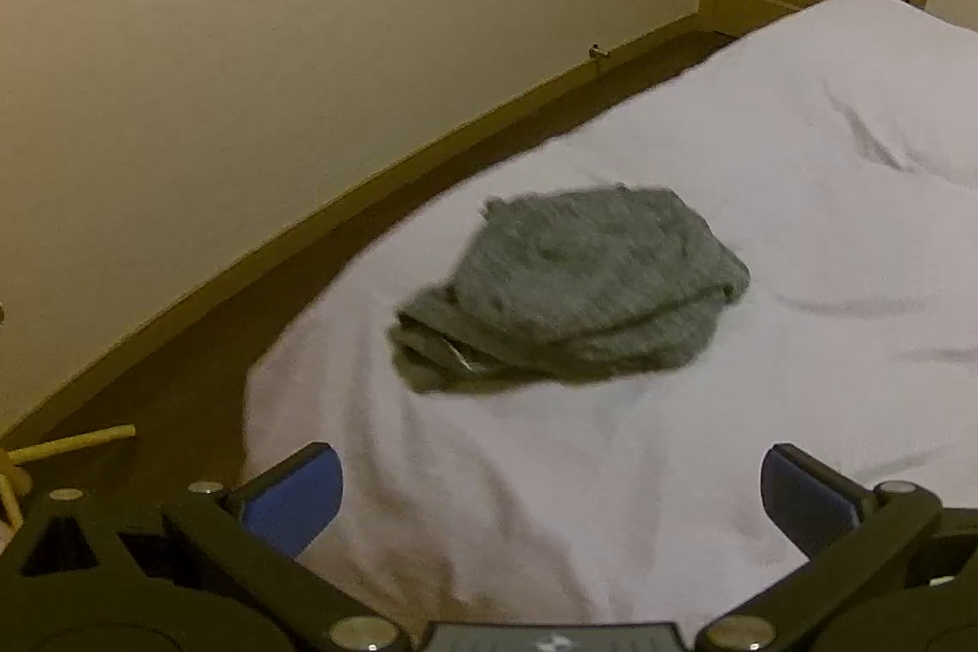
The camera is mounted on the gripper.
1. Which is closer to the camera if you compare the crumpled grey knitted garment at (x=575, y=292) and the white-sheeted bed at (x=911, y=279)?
the crumpled grey knitted garment
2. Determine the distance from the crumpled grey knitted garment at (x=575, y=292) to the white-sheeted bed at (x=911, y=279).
about 36.0 cm
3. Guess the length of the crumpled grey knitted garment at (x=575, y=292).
about 28.4 cm
